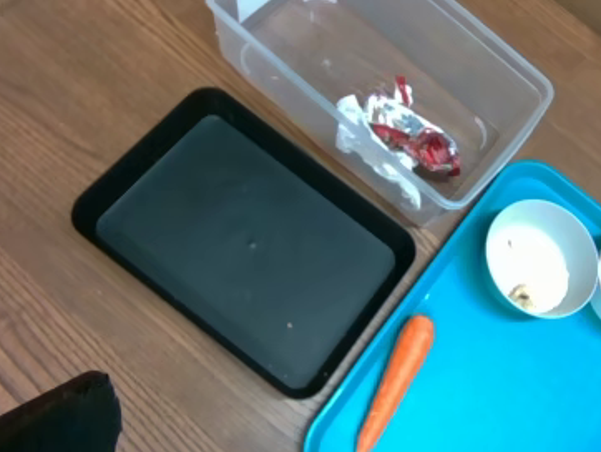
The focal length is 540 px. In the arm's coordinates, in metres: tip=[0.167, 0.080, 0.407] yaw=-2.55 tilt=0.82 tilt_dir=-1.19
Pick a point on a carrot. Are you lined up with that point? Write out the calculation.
Carrot: pixel (415, 336)
Where the gripper would land if lowered straight down: (265, 402)
Gap right in the picture ~ 0.131 m
Gap up in the picture ~ 0.060 m
Picture right, in the arm's axes = (cos(yaw), sin(yaw)) = (cos(-2.55), sin(-2.55)) = (-0.830, -0.558)
Picture up, in the arm's axes = (-sin(yaw), cos(yaw)) = (0.558, -0.830)
Move = gap right * picture right + gap up * picture up = 0.131 * (-0.830, -0.558) + 0.060 * (0.558, -0.830) = (-0.075, -0.123) m
Target = tip + move = (0.167, 0.080) + (-0.075, -0.123) = (0.092, -0.043) m
Distance to move = sqrt((-0.075)**2 + (-0.123)**2) = 0.144 m
Lined up (within 0.02 m)? 0.144 >= 0.02, so no
